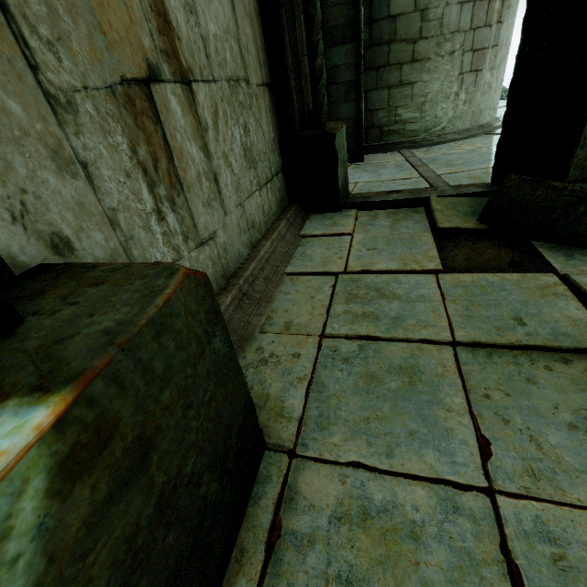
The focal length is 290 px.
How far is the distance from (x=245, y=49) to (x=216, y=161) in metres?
1.28

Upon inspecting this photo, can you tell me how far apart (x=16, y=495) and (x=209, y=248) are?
5.99ft

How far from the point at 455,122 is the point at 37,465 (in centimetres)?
886

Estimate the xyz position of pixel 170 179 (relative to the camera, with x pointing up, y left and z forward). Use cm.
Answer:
(67, 73, 173)

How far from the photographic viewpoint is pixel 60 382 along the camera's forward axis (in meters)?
0.53

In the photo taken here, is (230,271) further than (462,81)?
No

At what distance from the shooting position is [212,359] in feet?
3.09

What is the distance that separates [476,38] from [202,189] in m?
7.63

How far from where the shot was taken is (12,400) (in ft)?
1.68

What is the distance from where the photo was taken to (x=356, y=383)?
1636mm

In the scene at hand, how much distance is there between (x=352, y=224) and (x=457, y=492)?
9.09 feet

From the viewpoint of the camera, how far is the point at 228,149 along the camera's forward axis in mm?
2383

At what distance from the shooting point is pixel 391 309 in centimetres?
209

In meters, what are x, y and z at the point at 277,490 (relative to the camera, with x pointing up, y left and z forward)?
(-0.83, 0.07, 1.23)

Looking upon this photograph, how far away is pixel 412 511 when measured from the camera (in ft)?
3.71

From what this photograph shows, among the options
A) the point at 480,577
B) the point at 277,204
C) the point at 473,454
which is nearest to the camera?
the point at 480,577

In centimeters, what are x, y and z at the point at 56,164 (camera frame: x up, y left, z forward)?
(50, 91, 113)

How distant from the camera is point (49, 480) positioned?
1.58 ft

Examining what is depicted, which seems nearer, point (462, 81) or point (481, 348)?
point (481, 348)

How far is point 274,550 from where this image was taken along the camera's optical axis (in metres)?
1.09

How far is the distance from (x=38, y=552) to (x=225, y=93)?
2.72 meters

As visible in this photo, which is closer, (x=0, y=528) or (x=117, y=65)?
(x=0, y=528)

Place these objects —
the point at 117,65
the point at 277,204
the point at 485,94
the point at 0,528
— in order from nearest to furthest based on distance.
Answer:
1. the point at 0,528
2. the point at 117,65
3. the point at 277,204
4. the point at 485,94
